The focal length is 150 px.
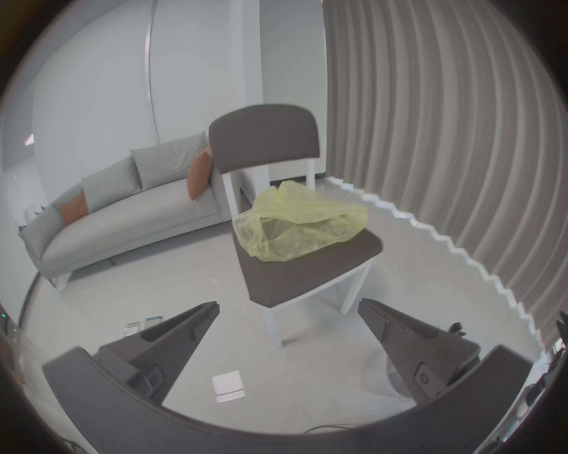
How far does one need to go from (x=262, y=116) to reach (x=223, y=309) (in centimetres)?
85.0

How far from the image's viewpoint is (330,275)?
0.324 m

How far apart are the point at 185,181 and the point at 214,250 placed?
26.74 inches

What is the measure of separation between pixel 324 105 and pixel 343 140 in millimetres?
557

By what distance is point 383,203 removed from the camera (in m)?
1.482

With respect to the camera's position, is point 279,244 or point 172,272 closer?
point 279,244

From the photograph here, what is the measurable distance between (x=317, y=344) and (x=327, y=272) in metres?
0.443

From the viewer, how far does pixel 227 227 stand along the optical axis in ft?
4.213

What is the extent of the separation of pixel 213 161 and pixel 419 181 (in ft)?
5.550

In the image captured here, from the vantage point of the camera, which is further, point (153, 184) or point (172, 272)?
point (153, 184)

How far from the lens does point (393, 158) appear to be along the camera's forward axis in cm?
120.9

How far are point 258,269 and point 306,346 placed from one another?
1.527 feet

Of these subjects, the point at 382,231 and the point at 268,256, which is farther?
the point at 382,231

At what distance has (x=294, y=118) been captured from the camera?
0.470 m

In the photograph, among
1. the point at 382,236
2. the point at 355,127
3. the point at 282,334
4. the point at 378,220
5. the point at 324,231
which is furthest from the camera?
the point at 355,127

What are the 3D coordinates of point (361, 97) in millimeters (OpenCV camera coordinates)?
(826, -1400, 1213)

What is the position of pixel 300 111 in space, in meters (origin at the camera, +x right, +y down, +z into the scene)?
(0.060, -0.421, 0.468)

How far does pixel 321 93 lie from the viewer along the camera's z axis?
155.3 centimetres

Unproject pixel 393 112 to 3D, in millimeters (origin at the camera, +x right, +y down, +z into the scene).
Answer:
(1011, -1069, 1012)

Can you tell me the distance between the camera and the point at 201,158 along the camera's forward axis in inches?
30.11

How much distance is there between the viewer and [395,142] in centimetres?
112.6

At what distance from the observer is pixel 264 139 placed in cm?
46.5

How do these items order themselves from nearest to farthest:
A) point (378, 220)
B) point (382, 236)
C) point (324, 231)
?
point (324, 231), point (382, 236), point (378, 220)
